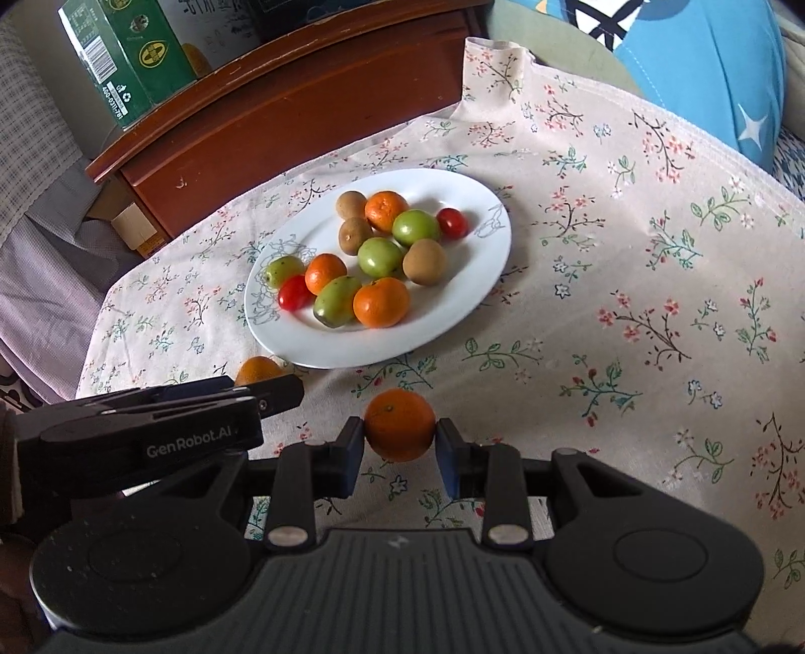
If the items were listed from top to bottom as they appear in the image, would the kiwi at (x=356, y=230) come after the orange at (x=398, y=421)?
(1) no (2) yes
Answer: 1
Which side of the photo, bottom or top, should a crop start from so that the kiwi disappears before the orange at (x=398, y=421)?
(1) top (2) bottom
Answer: 1
